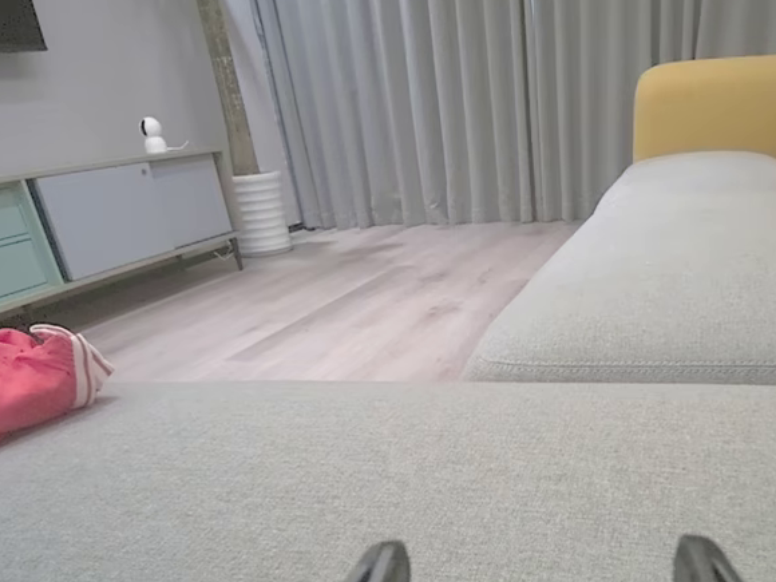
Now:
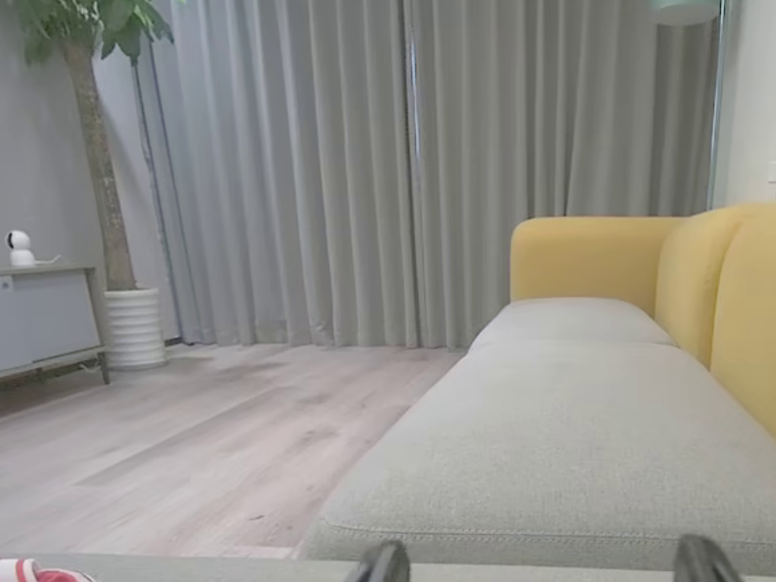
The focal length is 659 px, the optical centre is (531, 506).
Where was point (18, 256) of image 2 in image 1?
[151, 143]
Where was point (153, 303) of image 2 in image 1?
[275, 186]
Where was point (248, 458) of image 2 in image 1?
[378, 333]
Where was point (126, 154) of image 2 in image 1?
[239, 31]
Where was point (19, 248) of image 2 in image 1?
[152, 135]
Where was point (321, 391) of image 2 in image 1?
[441, 268]
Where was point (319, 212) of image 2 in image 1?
[430, 78]
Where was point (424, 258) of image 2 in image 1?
[539, 122]
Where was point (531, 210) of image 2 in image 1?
[656, 62]
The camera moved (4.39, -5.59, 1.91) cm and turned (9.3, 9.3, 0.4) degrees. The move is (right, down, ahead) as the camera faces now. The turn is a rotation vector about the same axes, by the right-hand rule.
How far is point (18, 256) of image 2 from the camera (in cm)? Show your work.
Match in image 1: (151, 143)
Lens distortion: too large to triangulate
Depth by eye ≈ 251.5 cm
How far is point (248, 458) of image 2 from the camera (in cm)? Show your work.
Match in image 1: (378, 333)
Lens distortion: small
Without the rotation = (378, 333) rotated by (-9.3, -9.3, -0.4) degrees = (265, 439)
Shift in y = 439 - 458 = -19 px
Pixels from centre = 439 - 506 = -67 px
Depth = (focal length × move down - pixels from centre × move ahead) / shift = (659 × (-5.59) - (-67) × 1.91) / (-19) = (-3683.81 - (-127.97)) / (-19) = -3555.84 / (-19) = 187.1 cm
